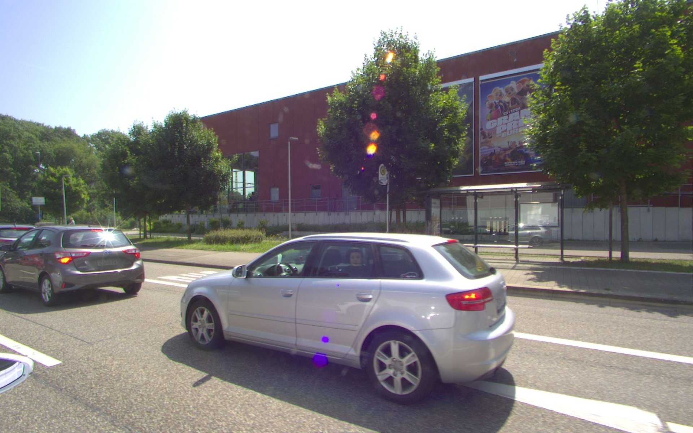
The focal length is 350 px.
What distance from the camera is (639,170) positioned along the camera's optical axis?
9.53m

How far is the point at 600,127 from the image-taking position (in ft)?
32.5

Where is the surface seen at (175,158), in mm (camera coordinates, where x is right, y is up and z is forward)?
(-10331, 3718, 21380)

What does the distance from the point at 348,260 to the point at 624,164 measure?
368 inches

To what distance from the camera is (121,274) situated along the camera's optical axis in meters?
7.26

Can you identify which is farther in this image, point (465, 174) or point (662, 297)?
point (465, 174)

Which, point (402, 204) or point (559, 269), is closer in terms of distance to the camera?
point (559, 269)

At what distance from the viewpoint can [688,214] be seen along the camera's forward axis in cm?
1725

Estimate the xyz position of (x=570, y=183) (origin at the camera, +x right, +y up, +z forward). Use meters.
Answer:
(7.64, 1.30, 12.11)

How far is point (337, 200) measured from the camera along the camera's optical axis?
27898 mm

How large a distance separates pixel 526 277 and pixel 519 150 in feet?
52.4

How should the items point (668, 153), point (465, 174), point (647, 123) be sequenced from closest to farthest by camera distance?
point (647, 123), point (668, 153), point (465, 174)

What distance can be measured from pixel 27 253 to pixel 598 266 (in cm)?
1442

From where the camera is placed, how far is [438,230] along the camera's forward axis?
13.6 m

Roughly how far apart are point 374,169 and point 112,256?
8700 millimetres

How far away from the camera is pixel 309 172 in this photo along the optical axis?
31448mm

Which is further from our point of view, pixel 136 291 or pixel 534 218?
pixel 534 218

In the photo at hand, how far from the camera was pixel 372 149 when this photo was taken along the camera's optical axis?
12489 millimetres

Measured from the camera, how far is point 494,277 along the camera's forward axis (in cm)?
329

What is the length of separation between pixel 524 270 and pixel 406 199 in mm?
5464

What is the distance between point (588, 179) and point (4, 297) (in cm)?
1559

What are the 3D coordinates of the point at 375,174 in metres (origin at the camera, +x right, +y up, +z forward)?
(1.13, 1.85, 14.08)

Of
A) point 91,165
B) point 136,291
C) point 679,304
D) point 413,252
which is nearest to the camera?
point 413,252
